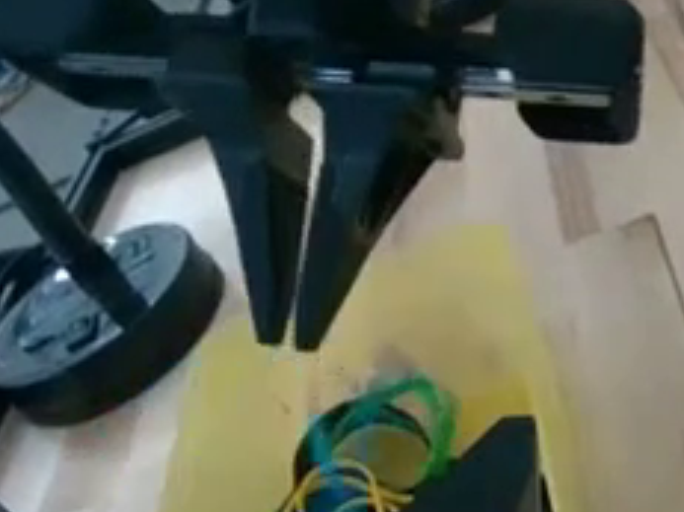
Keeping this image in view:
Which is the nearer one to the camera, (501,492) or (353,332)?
(501,492)

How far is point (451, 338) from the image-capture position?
37.7 cm

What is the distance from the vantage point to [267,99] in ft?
0.940

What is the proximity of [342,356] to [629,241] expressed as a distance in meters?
0.131

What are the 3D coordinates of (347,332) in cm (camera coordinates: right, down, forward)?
(0.4, 3.0, 37.9)

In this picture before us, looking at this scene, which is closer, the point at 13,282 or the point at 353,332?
the point at 353,332

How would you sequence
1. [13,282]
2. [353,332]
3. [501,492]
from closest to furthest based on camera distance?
[501,492], [353,332], [13,282]

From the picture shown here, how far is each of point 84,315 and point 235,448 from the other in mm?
192

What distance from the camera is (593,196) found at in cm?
43.7

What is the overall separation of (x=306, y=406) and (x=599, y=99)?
19.2cm

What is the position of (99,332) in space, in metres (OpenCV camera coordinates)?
(-0.115, 0.038, 0.503)

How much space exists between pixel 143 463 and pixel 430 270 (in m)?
0.177

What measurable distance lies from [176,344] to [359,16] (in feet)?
0.886

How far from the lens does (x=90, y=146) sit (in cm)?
75.1

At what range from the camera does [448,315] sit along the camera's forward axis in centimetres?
37.0

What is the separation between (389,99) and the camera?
265 millimetres

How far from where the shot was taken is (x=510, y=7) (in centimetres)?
25.1

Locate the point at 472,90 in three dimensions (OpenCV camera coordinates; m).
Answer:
(0.038, -0.048, 0.276)

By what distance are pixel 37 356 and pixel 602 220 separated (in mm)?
289

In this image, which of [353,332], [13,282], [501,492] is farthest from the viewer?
[13,282]

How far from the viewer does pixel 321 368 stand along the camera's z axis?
0.389 m

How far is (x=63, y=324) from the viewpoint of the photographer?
20.81 inches

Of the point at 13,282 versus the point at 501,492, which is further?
the point at 13,282
